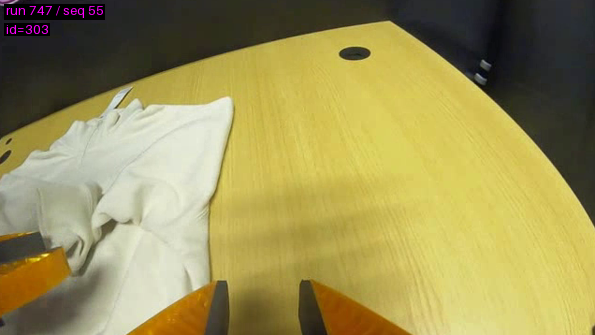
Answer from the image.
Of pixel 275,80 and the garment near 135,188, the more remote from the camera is pixel 275,80.
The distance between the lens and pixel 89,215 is twenty-seven centimetres.
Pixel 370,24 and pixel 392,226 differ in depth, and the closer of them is pixel 392,226.
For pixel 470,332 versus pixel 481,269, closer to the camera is pixel 470,332.
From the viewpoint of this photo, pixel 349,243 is twenty-six centimetres away.
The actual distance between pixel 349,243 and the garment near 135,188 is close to twenty-three centimetres.
